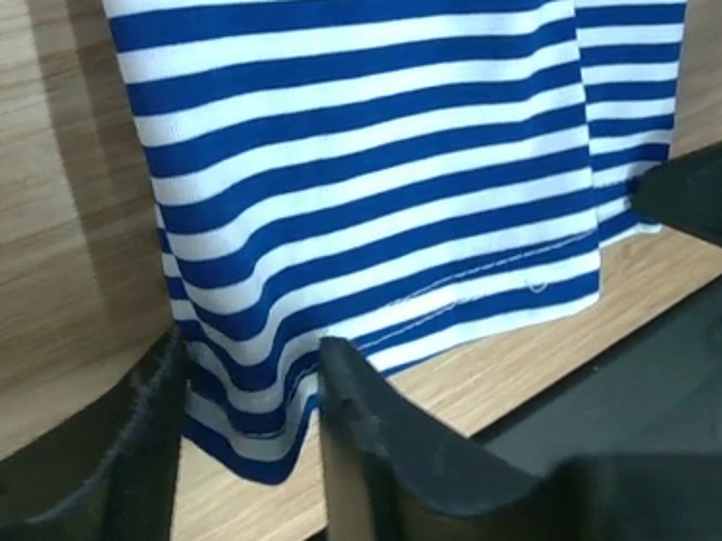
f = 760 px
Is the cloth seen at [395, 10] positioned to the left or right of the gripper in this frame?
Answer: right
How far must the jaws travel forward to reach the level of the cloth (cm)?
Answer: about 4.8 centimeters
